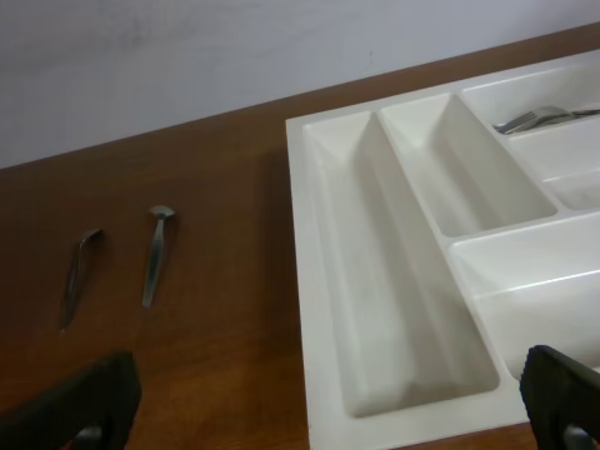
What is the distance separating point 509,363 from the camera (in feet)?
0.775

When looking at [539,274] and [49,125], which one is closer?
[539,274]

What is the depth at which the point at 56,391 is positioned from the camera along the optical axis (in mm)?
75

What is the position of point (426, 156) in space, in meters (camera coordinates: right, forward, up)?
(0.133, 0.415, 0.071)

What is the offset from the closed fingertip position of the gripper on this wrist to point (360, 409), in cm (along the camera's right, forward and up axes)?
(2.9, 14.6, -7.7)

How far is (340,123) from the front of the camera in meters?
0.421

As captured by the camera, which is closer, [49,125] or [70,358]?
[70,358]

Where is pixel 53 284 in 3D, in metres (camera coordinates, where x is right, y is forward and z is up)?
(-0.229, 0.395, -0.055)

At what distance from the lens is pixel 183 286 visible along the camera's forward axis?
0.348m

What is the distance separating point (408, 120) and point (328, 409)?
0.307 meters

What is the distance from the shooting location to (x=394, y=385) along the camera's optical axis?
0.246 meters

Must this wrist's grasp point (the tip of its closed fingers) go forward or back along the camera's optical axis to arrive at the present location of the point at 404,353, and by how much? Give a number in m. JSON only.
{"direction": "forward", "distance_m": 0.166}

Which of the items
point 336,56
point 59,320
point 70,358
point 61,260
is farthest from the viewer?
point 336,56

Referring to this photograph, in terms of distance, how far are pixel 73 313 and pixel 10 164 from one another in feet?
1.364

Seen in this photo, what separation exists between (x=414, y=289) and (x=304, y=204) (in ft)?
0.358

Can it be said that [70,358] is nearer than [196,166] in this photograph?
Yes

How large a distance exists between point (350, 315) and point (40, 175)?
0.515 m

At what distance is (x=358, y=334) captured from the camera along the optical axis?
281mm

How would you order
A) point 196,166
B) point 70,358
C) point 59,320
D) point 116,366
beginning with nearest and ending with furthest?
point 116,366 → point 70,358 → point 59,320 → point 196,166

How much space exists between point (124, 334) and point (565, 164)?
391 millimetres

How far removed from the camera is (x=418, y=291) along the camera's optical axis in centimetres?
29.2

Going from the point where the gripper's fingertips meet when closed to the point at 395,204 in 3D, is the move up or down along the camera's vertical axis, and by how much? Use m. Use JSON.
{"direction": "up", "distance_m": 0.053}

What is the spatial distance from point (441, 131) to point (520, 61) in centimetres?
22.4

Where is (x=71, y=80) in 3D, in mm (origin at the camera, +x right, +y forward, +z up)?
(-315, 588, 201)

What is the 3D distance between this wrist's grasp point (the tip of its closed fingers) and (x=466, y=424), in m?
0.131

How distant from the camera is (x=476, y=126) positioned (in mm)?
357

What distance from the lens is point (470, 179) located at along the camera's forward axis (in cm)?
36.7
